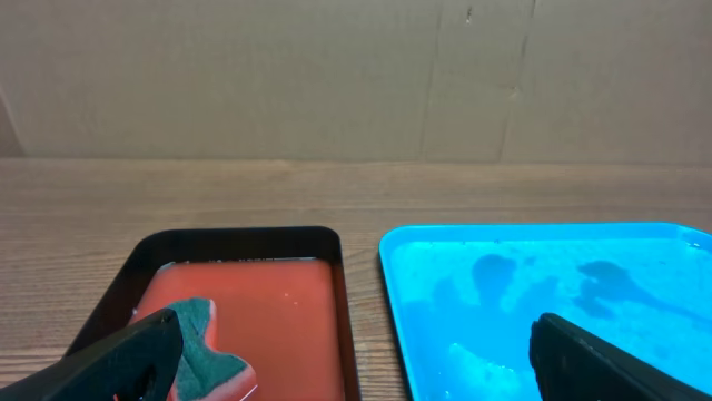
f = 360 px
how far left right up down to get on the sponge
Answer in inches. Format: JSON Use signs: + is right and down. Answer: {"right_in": -3.5, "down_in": 5.1}
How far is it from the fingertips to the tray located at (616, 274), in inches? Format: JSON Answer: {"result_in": 15.7}
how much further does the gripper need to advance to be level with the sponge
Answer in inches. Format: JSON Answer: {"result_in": 3.4}
